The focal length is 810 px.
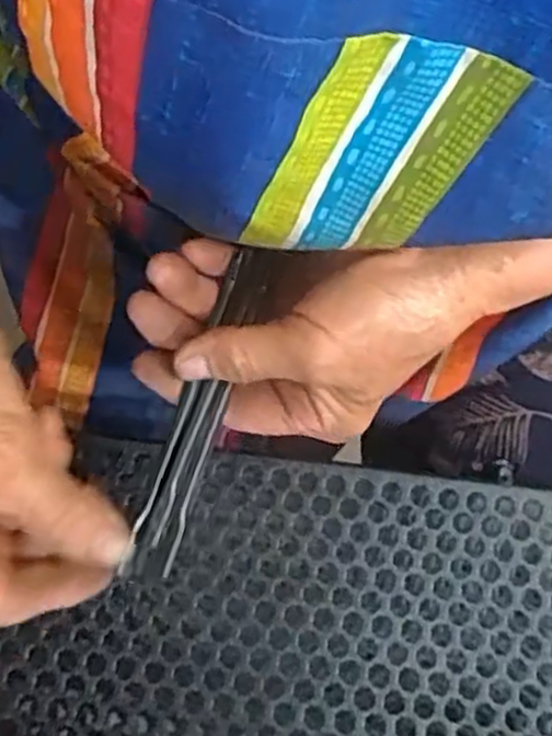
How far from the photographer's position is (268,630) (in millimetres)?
341

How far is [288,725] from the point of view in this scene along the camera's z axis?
0.334 meters

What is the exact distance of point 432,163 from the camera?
235mm

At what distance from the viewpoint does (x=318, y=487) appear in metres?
0.352

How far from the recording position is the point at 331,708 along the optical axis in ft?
1.103

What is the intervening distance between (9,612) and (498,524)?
0.641 feet

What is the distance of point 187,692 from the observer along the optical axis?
0.336 meters

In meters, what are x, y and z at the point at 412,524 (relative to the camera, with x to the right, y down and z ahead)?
(0.057, 0.064, 0.349)

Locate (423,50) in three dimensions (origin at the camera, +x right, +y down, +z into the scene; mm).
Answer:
(38, -81, 198)

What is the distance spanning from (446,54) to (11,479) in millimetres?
187

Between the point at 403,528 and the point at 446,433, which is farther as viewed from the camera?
the point at 446,433

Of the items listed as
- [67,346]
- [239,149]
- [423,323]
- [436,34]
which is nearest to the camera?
[436,34]

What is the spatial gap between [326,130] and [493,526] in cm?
19.5

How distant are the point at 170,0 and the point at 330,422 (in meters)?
0.181

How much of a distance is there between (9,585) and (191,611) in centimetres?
7.9

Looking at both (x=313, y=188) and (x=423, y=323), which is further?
(x=423, y=323)

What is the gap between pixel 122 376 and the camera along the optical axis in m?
0.453

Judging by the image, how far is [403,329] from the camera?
0.290 meters

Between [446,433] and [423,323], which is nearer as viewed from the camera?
[423,323]

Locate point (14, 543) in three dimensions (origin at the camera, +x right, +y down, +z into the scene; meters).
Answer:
(-0.099, 0.065, 0.317)

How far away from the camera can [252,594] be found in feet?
1.130

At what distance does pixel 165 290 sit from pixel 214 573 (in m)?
0.119

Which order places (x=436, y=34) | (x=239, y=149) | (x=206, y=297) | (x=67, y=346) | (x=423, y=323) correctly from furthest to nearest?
1. (x=67, y=346)
2. (x=206, y=297)
3. (x=423, y=323)
4. (x=239, y=149)
5. (x=436, y=34)
